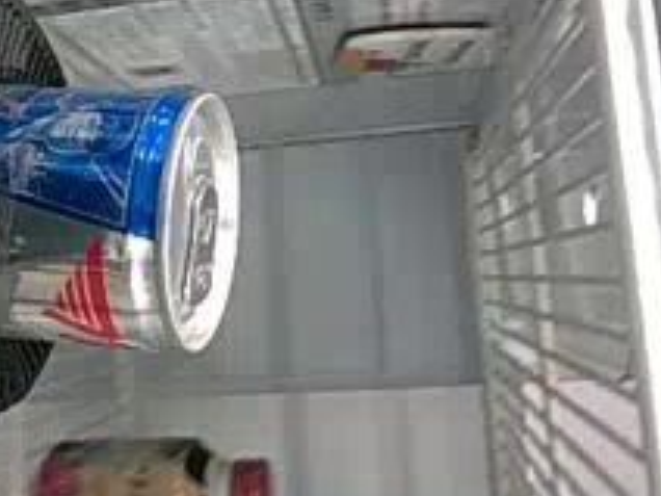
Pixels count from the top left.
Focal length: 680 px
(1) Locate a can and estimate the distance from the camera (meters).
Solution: column 63, row 213, 0.122 m
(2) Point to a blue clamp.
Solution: No blue clamp visible
